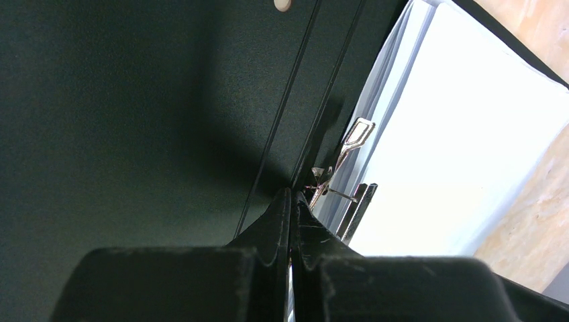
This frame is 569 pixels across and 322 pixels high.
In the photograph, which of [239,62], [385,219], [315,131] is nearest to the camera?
[239,62]

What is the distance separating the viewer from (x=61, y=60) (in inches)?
3.40

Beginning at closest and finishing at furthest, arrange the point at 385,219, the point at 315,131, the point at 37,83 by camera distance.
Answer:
1. the point at 37,83
2. the point at 315,131
3. the point at 385,219

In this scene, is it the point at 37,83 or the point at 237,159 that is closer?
the point at 37,83

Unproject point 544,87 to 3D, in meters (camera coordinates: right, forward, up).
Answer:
(0.195, 0.219, 0.056)

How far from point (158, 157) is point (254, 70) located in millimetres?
51

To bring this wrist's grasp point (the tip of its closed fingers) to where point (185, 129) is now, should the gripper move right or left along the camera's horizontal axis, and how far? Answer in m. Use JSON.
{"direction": "left", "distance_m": 0.041}

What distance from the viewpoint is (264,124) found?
12.8cm

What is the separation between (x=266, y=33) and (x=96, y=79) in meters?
0.061

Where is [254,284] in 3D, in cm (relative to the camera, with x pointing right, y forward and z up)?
(-0.5, 3.8, -1.6)

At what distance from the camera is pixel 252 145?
130 millimetres

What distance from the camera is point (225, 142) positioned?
0.405ft

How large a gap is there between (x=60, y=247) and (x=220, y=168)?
69 mm

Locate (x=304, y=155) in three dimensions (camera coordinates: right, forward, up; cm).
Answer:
(0.8, 14.7, 0.3)

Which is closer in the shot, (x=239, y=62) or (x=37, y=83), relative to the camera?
(x=37, y=83)

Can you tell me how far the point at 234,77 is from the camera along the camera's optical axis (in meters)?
0.112

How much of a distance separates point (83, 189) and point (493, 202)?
31.9 centimetres

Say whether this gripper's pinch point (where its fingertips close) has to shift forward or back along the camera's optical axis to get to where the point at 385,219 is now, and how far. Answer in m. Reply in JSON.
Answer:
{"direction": "forward", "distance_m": 0.056}

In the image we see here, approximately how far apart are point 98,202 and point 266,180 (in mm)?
70

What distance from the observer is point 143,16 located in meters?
0.090

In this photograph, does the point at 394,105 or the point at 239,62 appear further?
the point at 394,105

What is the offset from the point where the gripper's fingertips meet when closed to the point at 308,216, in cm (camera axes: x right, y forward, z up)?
(0.7, -4.2, -0.1)

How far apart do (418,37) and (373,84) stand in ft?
0.105

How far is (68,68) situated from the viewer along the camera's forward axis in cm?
8.8

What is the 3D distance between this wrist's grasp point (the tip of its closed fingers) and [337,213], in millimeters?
46

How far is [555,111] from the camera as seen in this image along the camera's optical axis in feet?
0.802

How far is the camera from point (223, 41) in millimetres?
104
